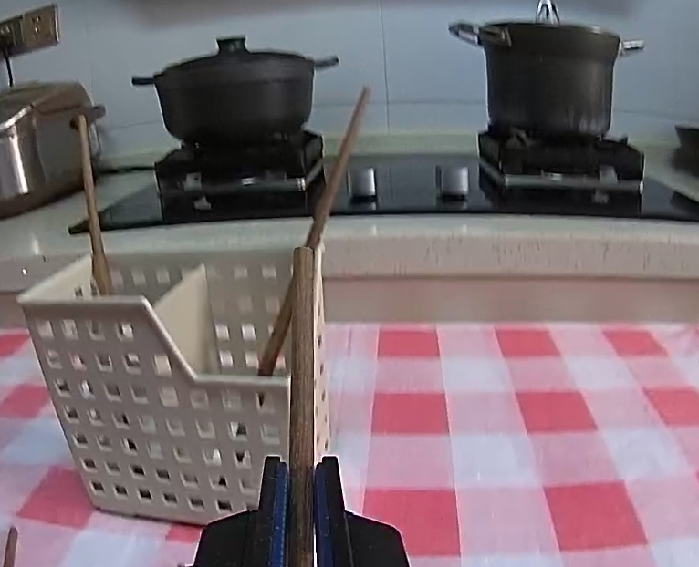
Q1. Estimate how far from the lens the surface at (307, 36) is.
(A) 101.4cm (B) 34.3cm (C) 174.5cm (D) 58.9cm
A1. A

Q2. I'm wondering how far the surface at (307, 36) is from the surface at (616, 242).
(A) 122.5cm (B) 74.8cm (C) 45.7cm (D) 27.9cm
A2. B

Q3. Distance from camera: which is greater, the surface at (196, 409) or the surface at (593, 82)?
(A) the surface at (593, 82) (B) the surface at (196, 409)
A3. A

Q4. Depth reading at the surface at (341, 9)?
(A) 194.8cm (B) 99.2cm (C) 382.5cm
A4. B

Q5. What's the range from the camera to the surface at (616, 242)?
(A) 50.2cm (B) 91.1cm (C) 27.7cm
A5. A

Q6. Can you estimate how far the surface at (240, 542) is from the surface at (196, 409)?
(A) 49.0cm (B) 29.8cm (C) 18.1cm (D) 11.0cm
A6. C

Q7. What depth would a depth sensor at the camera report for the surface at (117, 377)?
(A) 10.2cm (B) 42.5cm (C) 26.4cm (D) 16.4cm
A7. C

